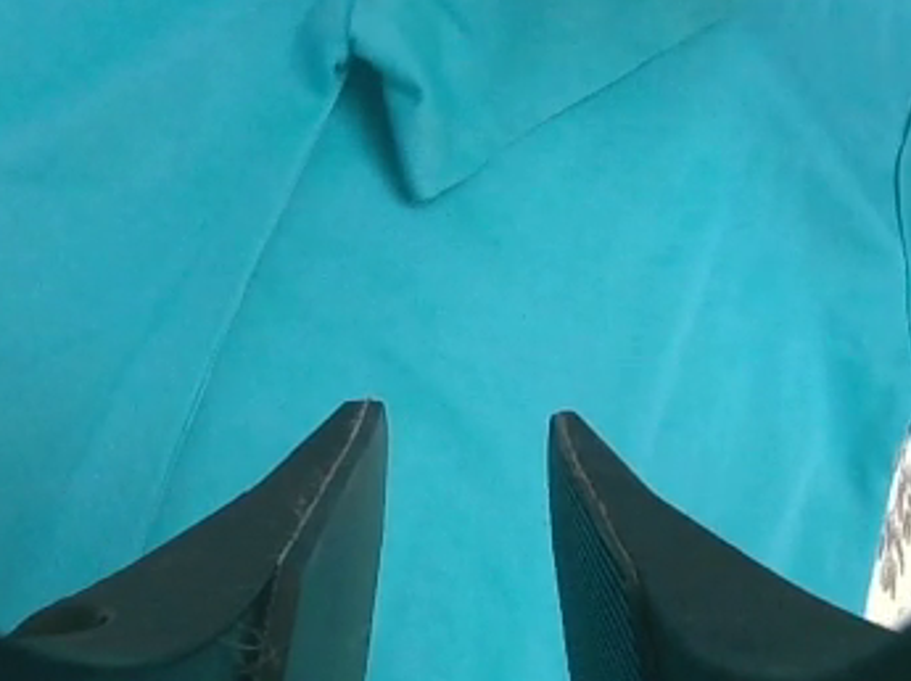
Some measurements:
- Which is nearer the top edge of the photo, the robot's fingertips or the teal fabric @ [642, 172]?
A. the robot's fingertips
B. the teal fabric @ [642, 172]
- B
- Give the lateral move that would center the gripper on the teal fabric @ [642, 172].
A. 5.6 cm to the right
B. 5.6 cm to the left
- A
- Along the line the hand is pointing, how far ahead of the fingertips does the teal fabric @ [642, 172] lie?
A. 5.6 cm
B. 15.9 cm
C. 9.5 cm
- B
